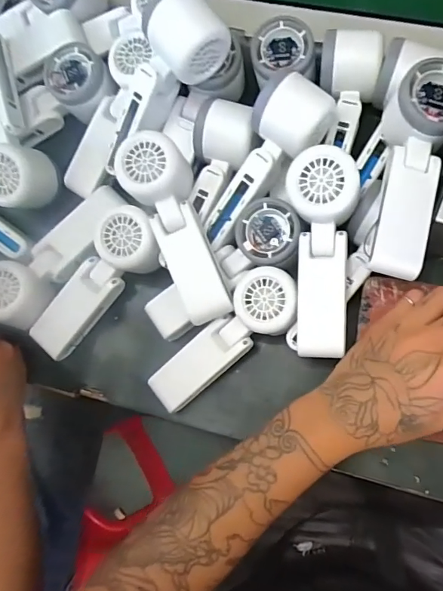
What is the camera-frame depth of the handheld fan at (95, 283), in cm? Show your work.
Edges: (30, 335), (149, 219)
Real size across the view ≈ 15.7 cm
Size in the image = √((149 - 30)² + (335 - 219)²) = 166 px
Focal length ≈ 430 px
Depth = focal length × real size / size in the image = 430 × 15.7 / 166 = 40.7 cm
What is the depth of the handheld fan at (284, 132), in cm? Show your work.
Edges: (320, 88), (207, 238)
Real size across the view ≈ 16.6 cm
Size in the image = √((320 - 207)² + (238 - 88)²) = 188 px
Depth = focal length × real size / size in the image = 430 × 16.6 / 188 = 38.0 cm
